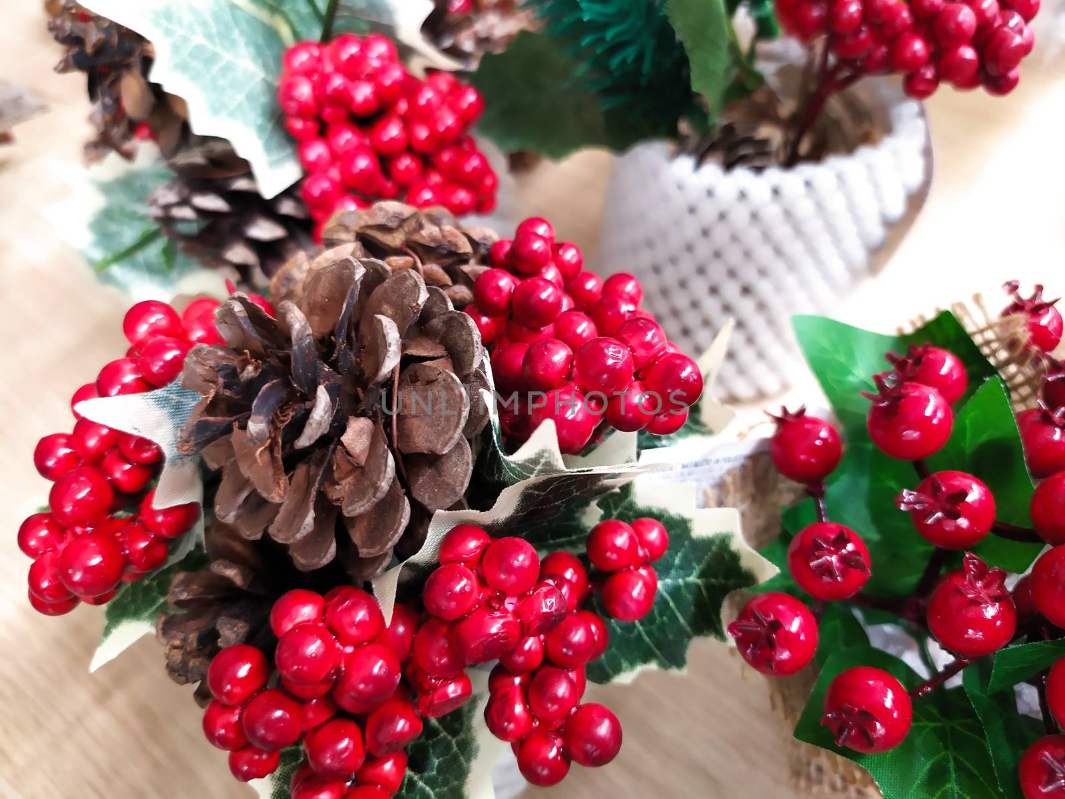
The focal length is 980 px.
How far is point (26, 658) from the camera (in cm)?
19.2
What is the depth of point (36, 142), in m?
0.278
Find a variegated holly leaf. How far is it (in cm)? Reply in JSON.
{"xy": [128, 228], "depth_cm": 21.9}
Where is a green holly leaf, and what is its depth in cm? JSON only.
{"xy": [138, 608], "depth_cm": 15.0}
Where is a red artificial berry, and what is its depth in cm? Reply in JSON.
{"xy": [972, 610], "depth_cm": 13.8}
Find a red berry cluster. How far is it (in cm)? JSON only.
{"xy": [110, 474], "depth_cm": 14.5}
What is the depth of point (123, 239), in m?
0.218
